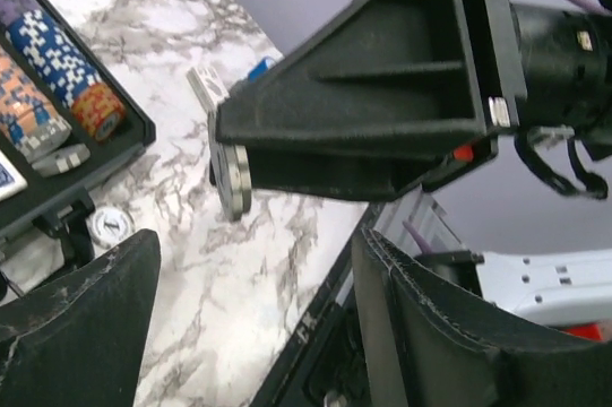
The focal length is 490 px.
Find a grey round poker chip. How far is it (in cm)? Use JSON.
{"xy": [68, 156], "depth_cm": 32.3}
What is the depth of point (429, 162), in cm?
18.4
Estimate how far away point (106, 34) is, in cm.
48.8
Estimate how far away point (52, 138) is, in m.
0.32
